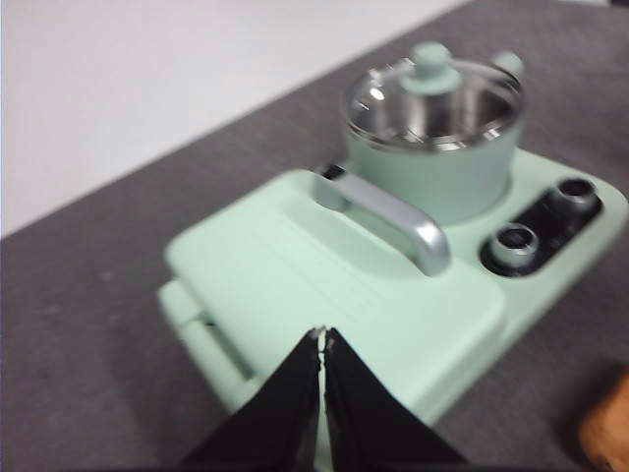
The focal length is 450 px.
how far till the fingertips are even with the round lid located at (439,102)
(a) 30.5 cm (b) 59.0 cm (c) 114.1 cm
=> a
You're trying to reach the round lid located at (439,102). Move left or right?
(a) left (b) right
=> b
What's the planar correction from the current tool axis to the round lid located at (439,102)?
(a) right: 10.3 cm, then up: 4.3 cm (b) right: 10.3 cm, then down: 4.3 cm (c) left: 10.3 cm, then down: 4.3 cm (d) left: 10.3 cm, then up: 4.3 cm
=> a
